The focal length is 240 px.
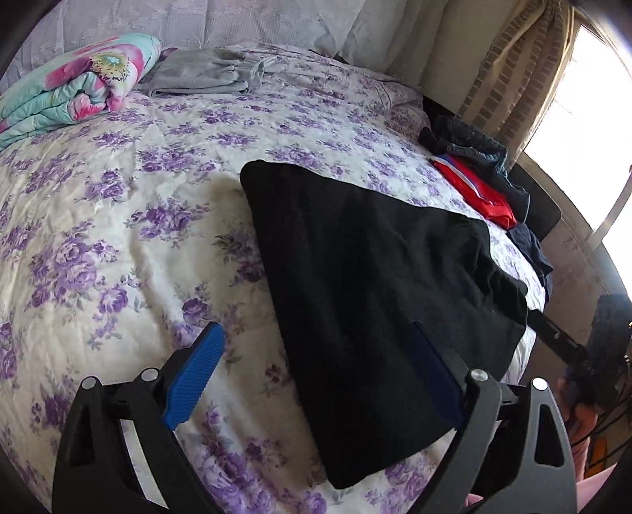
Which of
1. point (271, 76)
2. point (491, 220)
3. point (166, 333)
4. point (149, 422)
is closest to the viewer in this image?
point (149, 422)

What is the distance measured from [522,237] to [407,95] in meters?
0.655

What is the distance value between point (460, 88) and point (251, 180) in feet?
3.414

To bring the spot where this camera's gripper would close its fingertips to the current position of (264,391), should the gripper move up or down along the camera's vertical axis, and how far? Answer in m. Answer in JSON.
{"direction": "down", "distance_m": 0.034}

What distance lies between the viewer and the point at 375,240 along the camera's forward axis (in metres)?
0.161

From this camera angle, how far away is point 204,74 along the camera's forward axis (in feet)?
1.162

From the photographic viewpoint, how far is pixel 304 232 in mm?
156

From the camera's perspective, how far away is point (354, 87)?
602mm

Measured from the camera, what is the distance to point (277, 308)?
5.43 inches

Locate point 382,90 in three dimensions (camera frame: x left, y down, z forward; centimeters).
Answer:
(-23.6, -58.4, 66.6)

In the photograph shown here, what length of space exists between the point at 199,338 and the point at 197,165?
0.623 feet

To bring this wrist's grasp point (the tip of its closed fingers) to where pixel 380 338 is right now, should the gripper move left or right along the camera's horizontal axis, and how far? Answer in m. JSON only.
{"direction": "right", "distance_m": 0.035}

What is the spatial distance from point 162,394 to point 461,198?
56.3 cm

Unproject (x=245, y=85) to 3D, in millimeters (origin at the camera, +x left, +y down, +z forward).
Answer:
(148, -381, 414)

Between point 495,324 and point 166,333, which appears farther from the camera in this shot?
point 495,324

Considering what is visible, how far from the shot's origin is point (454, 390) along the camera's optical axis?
0.205 feet

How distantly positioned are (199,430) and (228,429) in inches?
0.59

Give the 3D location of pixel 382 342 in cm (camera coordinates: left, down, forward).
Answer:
(-3.5, 4.3, 11.8)

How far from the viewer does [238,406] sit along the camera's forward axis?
0.334ft

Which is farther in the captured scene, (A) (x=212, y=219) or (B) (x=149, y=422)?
(A) (x=212, y=219)

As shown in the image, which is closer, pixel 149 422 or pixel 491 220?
pixel 149 422

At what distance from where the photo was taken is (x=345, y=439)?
92mm

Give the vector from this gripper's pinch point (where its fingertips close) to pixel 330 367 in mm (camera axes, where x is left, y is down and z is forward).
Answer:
(-8, 17, -20)

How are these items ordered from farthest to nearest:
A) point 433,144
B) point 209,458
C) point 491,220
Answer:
point 433,144, point 491,220, point 209,458

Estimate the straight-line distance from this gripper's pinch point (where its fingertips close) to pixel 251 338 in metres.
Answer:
0.037

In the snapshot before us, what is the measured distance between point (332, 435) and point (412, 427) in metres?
0.041

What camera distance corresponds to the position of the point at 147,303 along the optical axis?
116 mm
